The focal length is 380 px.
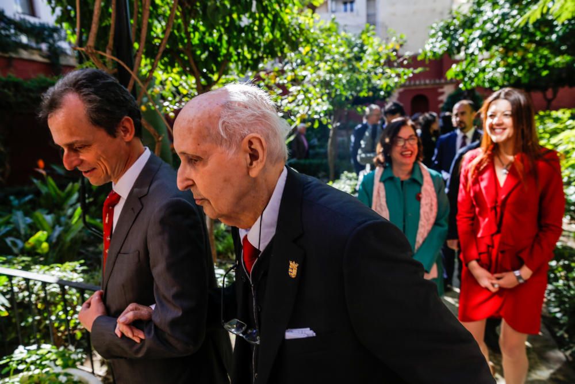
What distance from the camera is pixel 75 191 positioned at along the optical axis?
6.83 m

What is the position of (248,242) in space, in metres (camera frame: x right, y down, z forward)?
(-0.13, 0.17, 1.30)

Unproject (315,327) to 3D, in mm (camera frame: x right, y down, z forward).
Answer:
(75, 361, 1019)

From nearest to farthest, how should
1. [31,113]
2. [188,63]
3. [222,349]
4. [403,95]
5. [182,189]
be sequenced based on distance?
[182,189] → [222,349] → [188,63] → [31,113] → [403,95]

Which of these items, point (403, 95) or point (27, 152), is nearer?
point (27, 152)

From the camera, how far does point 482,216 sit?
8.73ft

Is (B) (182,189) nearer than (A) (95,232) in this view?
Yes

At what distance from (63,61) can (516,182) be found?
13.9 metres

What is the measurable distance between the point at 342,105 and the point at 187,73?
1046 cm

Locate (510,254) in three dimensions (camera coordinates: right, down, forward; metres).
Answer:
(1.48, 0.42, 2.53)

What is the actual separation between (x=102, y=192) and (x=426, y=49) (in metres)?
7.71

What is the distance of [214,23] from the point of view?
9.84 ft

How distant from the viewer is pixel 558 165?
249cm

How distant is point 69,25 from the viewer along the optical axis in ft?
10.4

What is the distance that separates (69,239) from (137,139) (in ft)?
13.3

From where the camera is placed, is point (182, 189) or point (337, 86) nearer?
point (182, 189)

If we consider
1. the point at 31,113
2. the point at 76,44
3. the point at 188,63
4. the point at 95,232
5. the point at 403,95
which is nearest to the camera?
the point at 95,232

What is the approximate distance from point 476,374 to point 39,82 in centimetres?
1196

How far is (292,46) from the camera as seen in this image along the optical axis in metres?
3.90

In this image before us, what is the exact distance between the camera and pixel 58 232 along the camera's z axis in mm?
5191

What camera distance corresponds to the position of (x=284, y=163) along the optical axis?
1218mm

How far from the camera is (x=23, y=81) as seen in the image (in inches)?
383

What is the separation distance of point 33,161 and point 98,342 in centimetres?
1217
